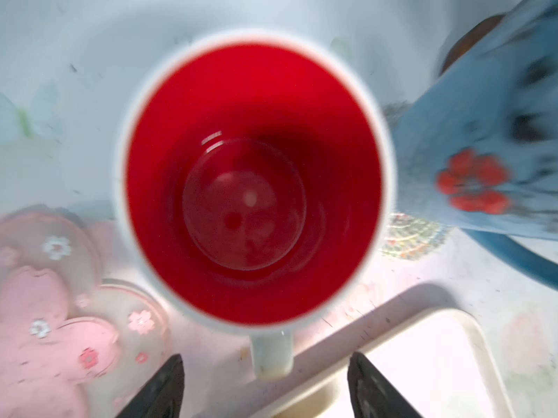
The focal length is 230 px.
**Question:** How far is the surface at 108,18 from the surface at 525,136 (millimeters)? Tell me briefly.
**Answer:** Going straight from the surface at 108,18 to the surface at 525,136 covers 200 mm.

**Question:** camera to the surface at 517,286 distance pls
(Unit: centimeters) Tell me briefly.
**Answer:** The camera is separated from the surface at 517,286 by 19.5 cm.

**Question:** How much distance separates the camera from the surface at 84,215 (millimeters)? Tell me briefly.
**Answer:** The surface at 84,215 has a depth from the camera of 131 mm.

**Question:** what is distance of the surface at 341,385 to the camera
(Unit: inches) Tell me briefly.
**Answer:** In camera coordinates, the surface at 341,385 has a depth of 6.3 in.

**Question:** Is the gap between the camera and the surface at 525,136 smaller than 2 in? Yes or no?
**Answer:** no

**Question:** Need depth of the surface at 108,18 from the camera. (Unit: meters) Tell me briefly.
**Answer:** Looking through the camera, the surface at 108,18 is about 0.138 m away.

